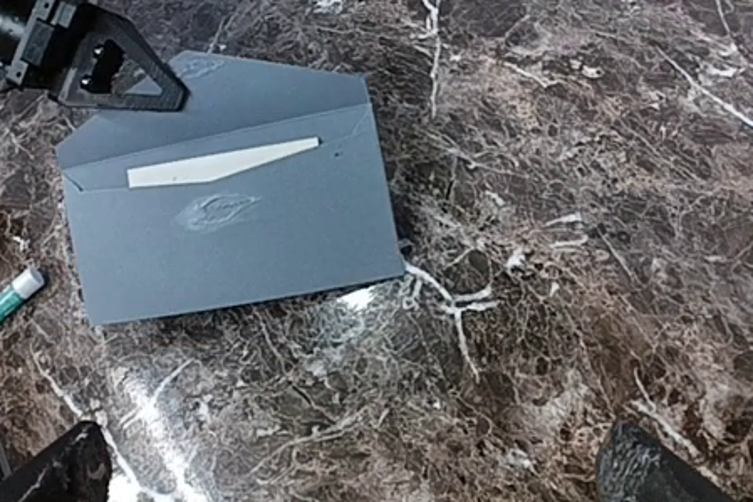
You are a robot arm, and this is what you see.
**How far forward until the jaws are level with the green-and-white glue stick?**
The forward offset of the green-and-white glue stick from the gripper's fingertips along the gripper's pointing direction is 27.4 cm.

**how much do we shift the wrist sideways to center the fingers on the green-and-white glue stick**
To line the gripper up with the green-and-white glue stick, it needs to move 28.6 cm left.

